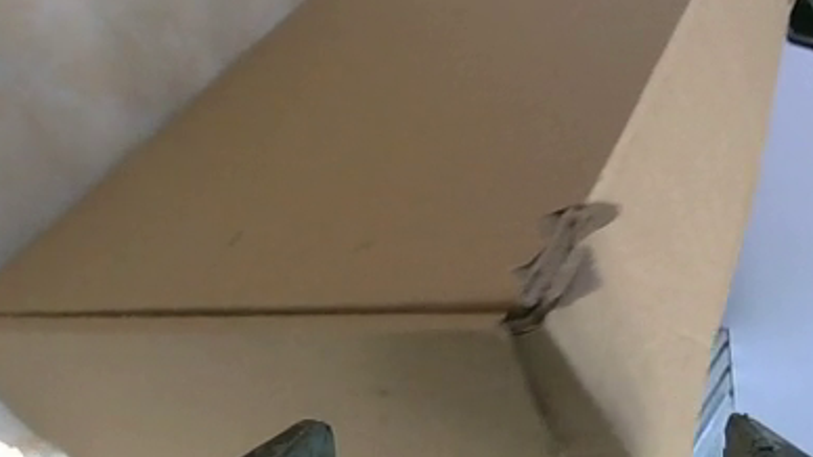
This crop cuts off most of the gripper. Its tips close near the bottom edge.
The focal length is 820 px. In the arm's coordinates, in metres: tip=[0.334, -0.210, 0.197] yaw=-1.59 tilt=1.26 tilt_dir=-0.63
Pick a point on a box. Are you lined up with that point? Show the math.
Box: pixel (441, 225)
Spot straight below the gripper: (212, 419)
Error right in the picture ≈ 0.005 m
Error up in the picture ≈ 0.041 m
Picture right, in the arm's axes = (cos(yaw), sin(yaw)) = (cos(-1.59), sin(-1.59)) = (-0.019, -1.000)
Picture up, in the arm's axes = (-sin(yaw), cos(yaw)) = (1.000, -0.019)
Move = error right * picture right + error up * picture up = 0.005 * (-0.019, -1.000) + 0.041 * (1.000, -0.019) = (0.041, -0.006) m
New position = tip + move = (0.334, -0.210) + (0.041, -0.006) = (0.375, -0.216) m
Length of the move = sqrt(0.041^2 + (-0.006)^2) = 0.041 m
Lined up (within 0.02 m)? 0.041 >= 0.02, so no
